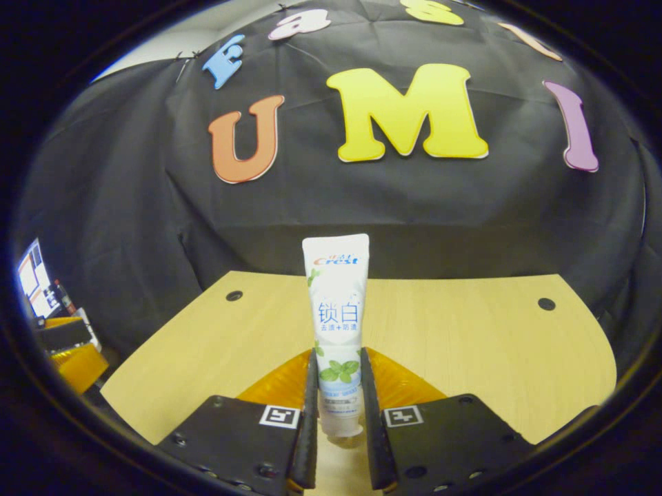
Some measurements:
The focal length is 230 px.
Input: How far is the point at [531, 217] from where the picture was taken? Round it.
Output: Close to 0.37 meters.
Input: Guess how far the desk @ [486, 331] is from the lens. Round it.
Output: The depth is 0.32 meters.
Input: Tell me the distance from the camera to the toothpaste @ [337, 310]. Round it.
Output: About 0.12 meters.
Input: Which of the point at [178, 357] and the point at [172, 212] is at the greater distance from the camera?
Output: Farther: the point at [172, 212]
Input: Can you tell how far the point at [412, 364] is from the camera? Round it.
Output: The depth is 0.30 meters.
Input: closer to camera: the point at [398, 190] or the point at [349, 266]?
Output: Closer: the point at [349, 266]
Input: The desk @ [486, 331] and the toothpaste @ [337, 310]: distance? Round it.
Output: About 0.38 meters apart.
